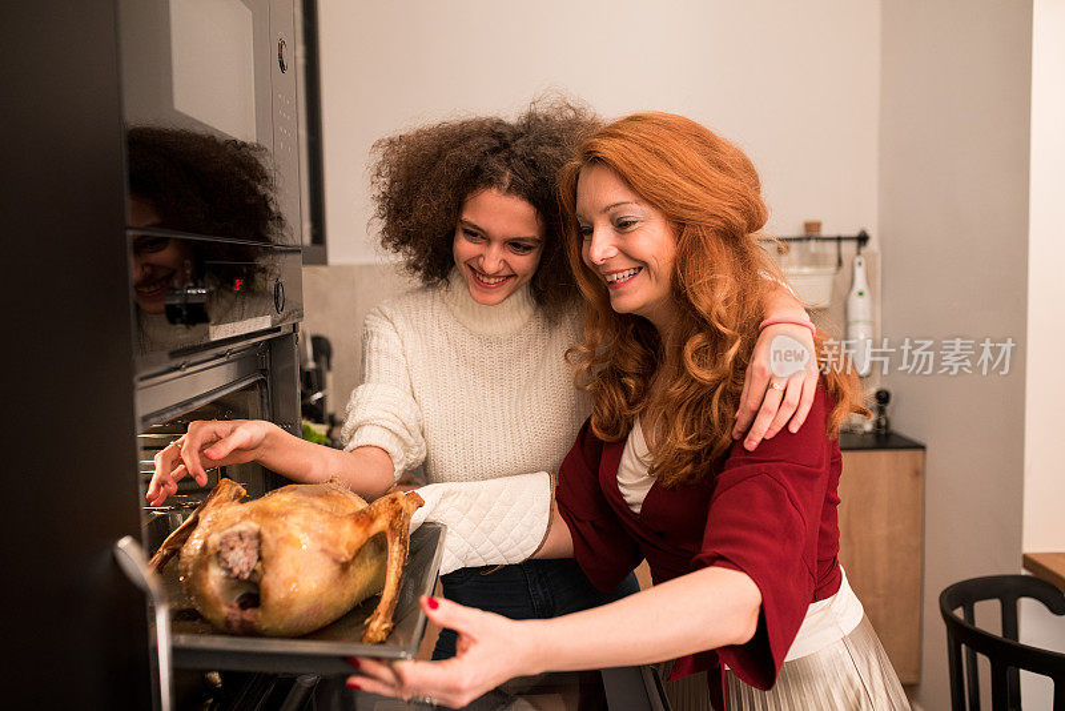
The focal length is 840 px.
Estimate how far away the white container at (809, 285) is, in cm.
279.1
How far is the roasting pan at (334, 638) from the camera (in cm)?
56.3
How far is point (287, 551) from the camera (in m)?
0.64
